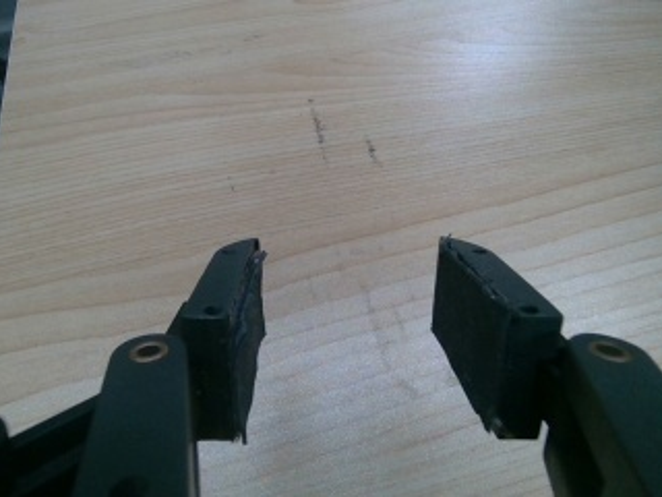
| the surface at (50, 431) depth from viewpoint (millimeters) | 61 |
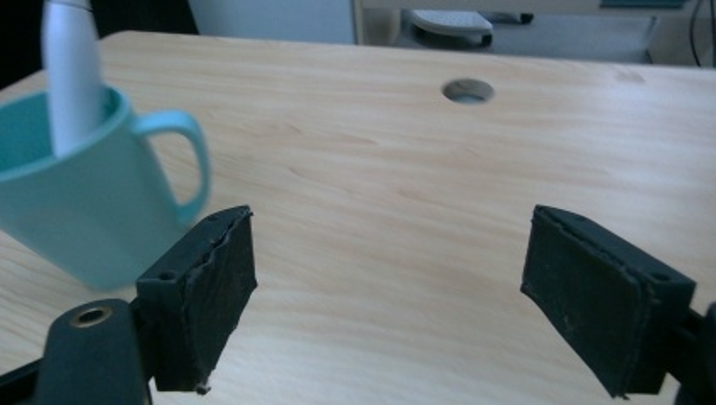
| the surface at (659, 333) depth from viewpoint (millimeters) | 63 |
